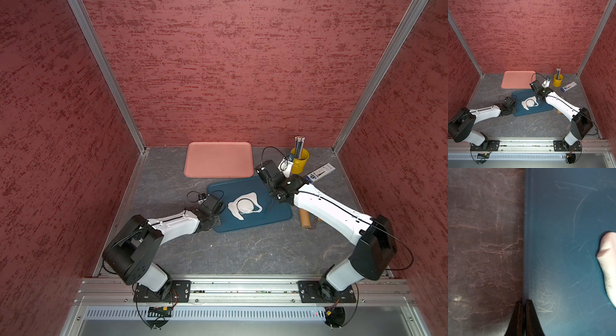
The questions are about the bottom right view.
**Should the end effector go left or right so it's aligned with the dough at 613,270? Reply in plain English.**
I'm going with right.

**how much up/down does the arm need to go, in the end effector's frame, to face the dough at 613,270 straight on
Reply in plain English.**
0.9 in up.

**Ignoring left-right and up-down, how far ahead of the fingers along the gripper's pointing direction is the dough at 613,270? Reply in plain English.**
1.0 in from the fingertips.

